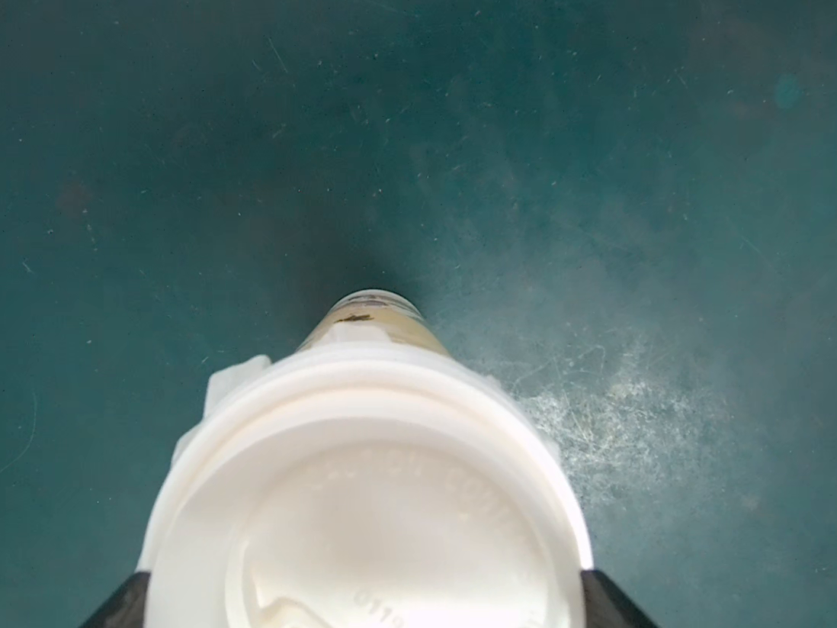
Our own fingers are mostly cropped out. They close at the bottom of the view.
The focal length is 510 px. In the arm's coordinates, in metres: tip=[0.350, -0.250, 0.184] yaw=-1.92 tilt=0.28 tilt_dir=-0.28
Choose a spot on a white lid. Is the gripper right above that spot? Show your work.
White lid: pixel (369, 542)
Going straight down, the gripper lands at: (366, 611)
Error right in the picture ≈ 0.000 m
Error up in the picture ≈ 0.015 m
Picture right, in the arm's axes = (cos(yaw), sin(yaw)) = (cos(-1.92), sin(-1.92)) = (-0.342, -0.940)
Picture up, in the arm's axes = (-sin(yaw), cos(yaw)) = (0.940, -0.342)
Move = error right * picture right + error up * picture up = 0.000 * (-0.342, -0.940) + 0.015 * (0.940, -0.342) = (0.014, -0.005) m
New position = tip + move = (0.350, -0.250) + (0.014, -0.005) = (0.364, -0.255) m
Distance to move = sqrt(0.014^2 + (-0.005)^2) = 0.015 m
Lined up (within 0.02 m)? 0.015 < 0.02, so yes
